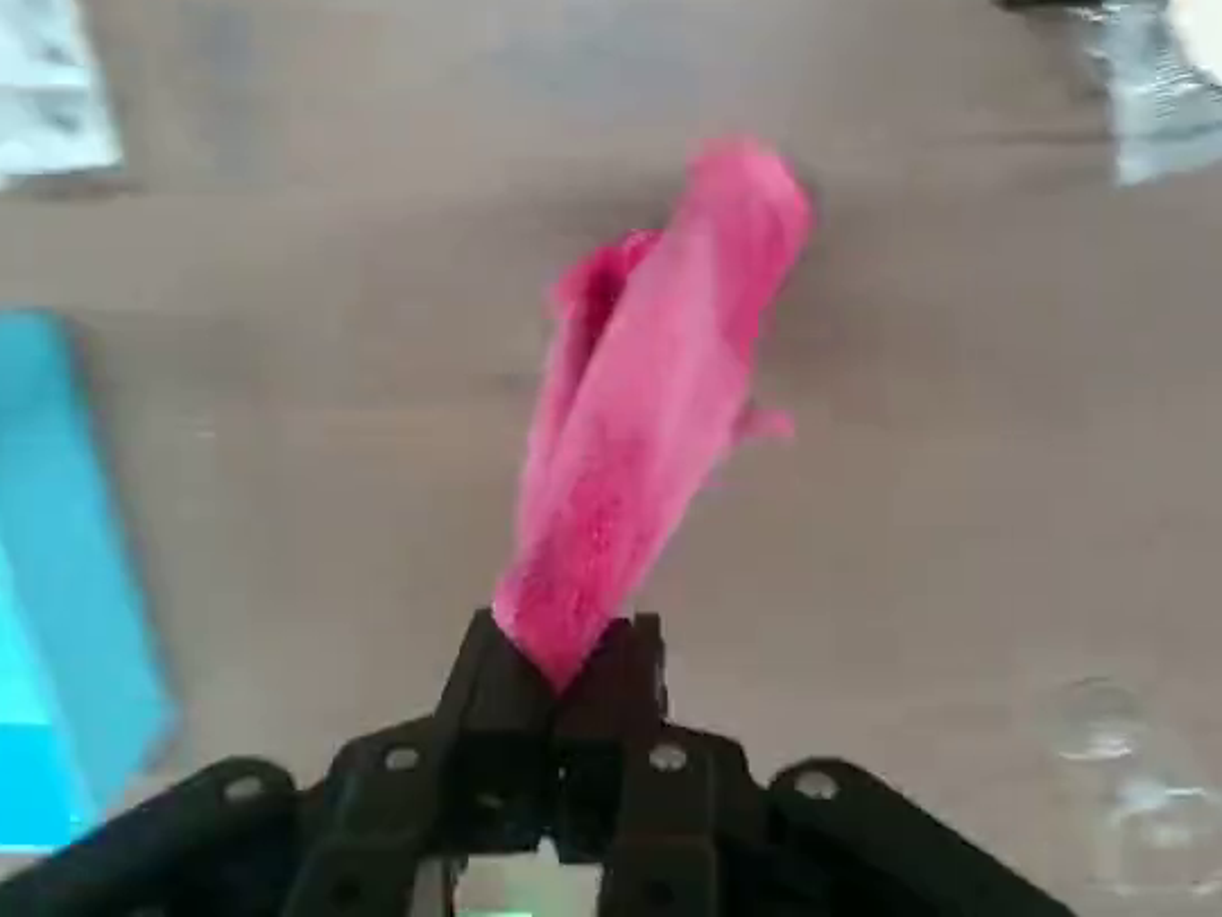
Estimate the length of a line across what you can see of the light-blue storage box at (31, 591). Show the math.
Actual size: about 33.0 cm
Edges: (31, 311), (31, 847)
Size in pixels = 847 - 311 = 536 px
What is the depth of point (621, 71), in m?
0.45
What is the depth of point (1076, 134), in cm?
43.8
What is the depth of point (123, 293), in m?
0.51
